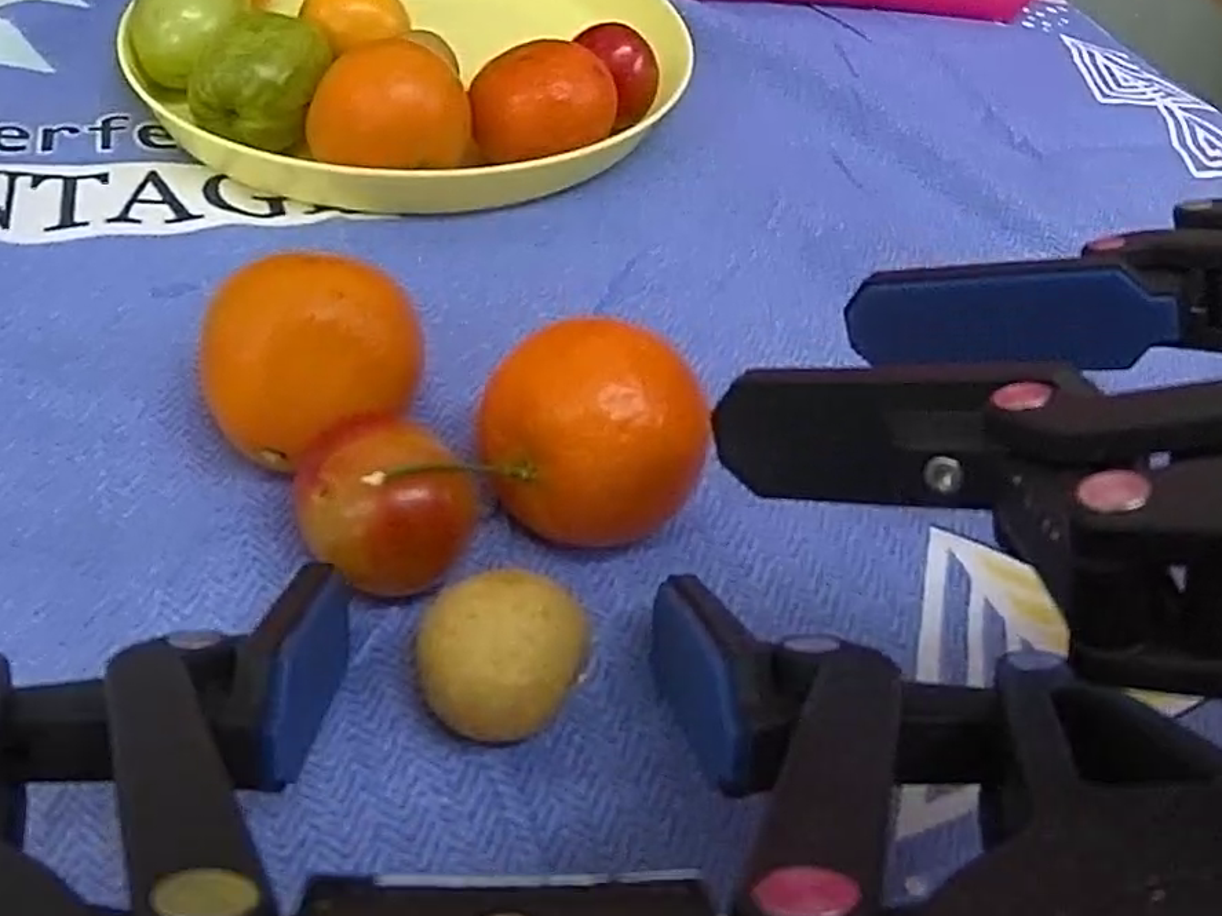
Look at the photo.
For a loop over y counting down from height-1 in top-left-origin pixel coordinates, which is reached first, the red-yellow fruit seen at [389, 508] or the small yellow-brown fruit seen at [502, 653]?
The small yellow-brown fruit
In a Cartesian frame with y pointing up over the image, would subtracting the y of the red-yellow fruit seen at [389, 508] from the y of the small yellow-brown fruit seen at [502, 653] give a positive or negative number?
Negative
